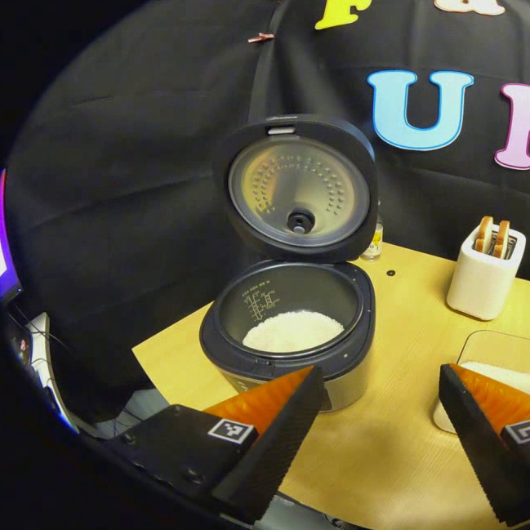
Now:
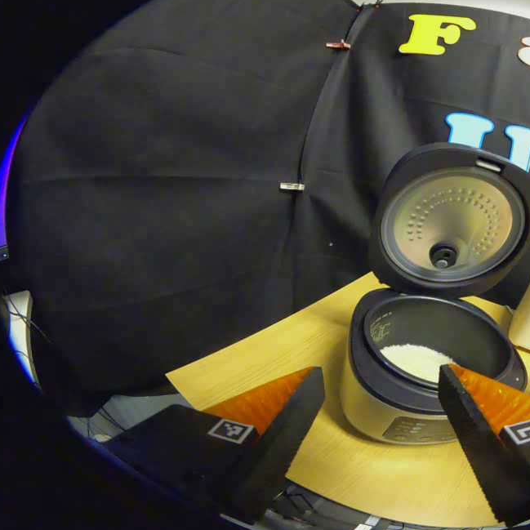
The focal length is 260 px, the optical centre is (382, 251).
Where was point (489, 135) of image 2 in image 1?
[413, 85]
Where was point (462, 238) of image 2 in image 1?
[311, 202]
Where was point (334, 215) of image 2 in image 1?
hidden
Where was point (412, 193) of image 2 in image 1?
[243, 169]
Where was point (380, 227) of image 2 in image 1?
[233, 204]
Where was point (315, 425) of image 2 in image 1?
[220, 382]
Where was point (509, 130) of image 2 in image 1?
[435, 76]
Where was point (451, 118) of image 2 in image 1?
[372, 78]
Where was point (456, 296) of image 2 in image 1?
[335, 259]
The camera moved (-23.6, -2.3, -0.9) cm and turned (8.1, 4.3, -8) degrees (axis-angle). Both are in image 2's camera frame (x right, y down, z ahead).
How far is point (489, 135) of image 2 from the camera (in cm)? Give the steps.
Match in image 1: (413, 85)
Lens distortion: too large to triangulate
Estimated depth ≈ 72.9 cm
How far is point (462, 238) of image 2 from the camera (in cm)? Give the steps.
Match in image 1: (311, 202)
Lens distortion: too large to triangulate
Estimated depth ≈ 36.5 cm
